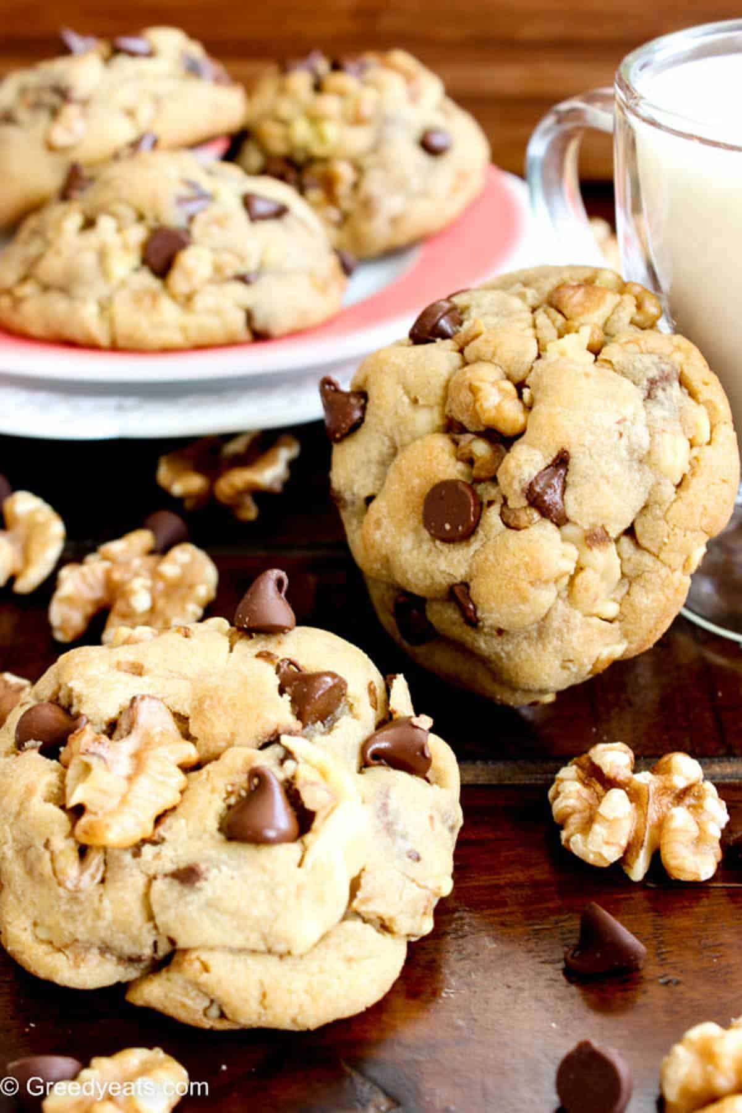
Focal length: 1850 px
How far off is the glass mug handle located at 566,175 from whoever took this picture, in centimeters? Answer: 45.9
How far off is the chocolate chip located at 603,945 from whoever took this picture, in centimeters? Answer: 33.0
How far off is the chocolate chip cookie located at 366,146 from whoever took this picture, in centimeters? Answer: 50.9
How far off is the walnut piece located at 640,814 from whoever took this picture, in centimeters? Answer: 35.2
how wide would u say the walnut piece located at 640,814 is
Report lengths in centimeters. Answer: 2.3
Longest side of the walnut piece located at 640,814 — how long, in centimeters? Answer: 3.3
